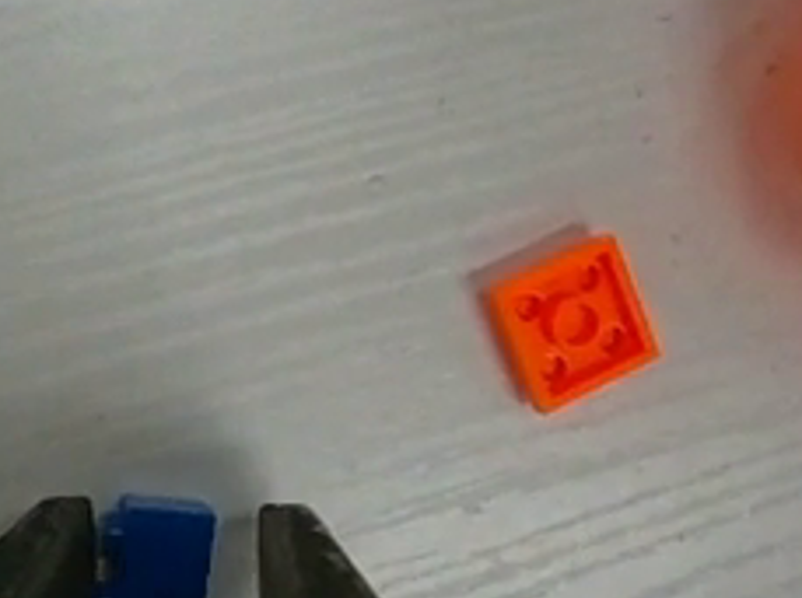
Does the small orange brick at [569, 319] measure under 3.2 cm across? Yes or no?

yes

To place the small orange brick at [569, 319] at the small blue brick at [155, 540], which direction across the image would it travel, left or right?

left

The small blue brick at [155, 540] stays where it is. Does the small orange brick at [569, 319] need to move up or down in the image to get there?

down

